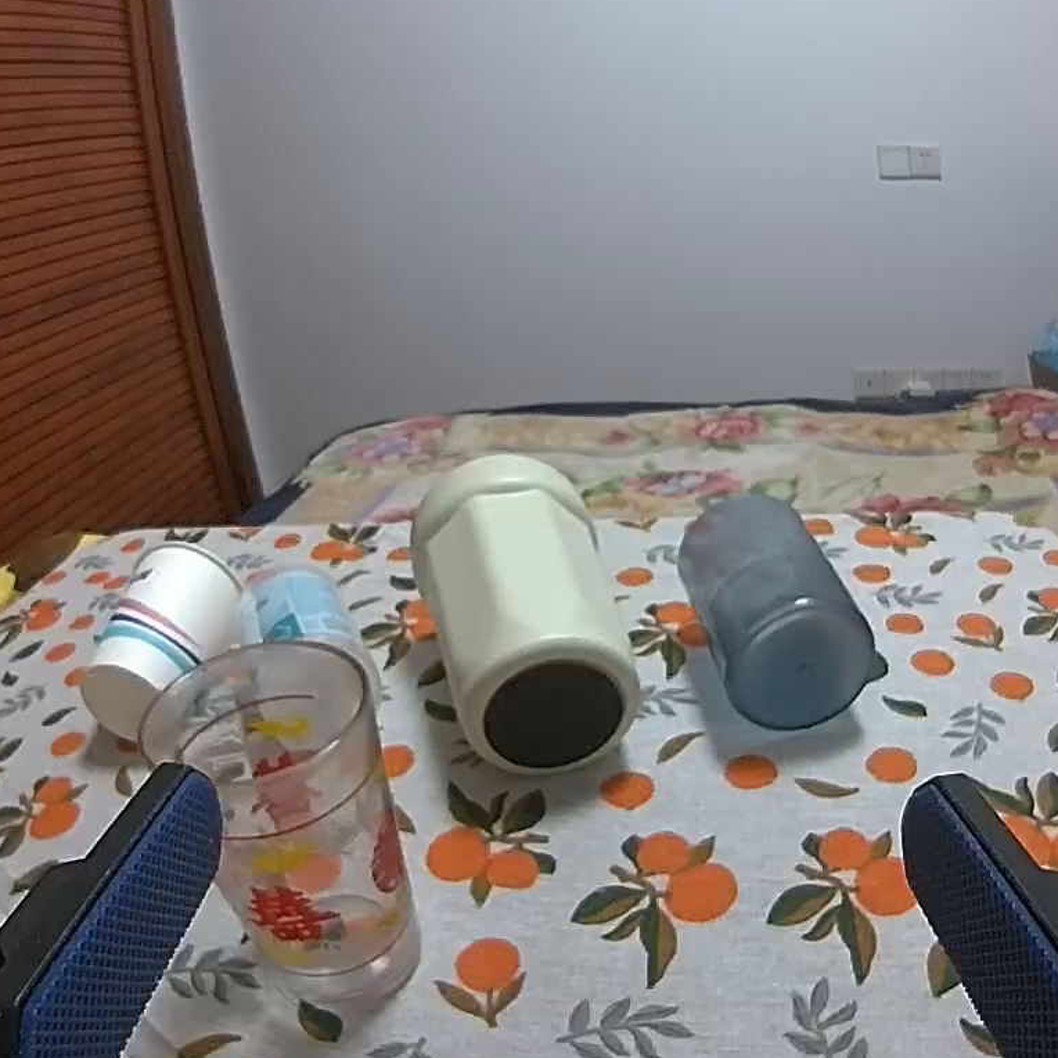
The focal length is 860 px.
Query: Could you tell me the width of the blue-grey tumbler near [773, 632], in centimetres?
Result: ~6.1cm
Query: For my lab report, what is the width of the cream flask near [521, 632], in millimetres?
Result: ~72mm
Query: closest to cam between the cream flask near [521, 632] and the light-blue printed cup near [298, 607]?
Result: The cream flask
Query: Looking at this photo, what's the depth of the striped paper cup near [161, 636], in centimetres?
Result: ~35.8cm
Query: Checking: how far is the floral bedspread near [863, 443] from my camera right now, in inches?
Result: ~51.7in
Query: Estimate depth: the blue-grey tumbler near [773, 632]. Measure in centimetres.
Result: ~31.4cm
